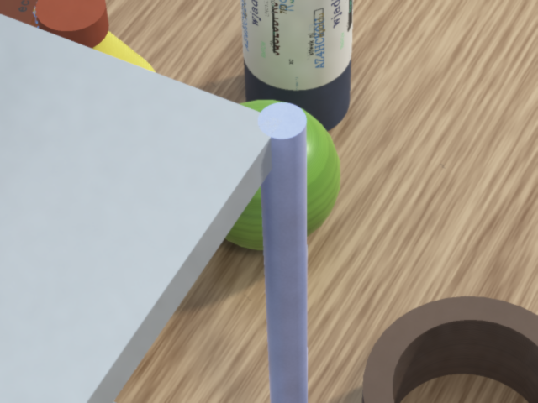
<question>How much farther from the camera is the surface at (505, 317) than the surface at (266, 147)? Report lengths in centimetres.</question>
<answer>21.5</answer>
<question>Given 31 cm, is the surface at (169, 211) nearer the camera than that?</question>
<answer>no</answer>
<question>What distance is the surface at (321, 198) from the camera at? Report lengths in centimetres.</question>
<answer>72.2</answer>
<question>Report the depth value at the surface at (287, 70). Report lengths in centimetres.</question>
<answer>76.6</answer>
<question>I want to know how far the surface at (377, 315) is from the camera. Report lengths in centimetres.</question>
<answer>73.3</answer>
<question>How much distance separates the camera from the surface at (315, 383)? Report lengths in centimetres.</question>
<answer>70.8</answer>
